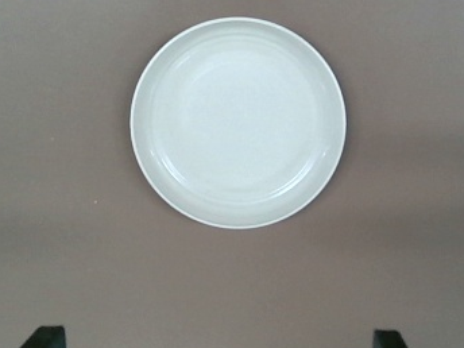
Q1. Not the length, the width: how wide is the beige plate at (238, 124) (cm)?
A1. 20.0cm

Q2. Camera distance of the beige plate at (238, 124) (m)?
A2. 0.499m

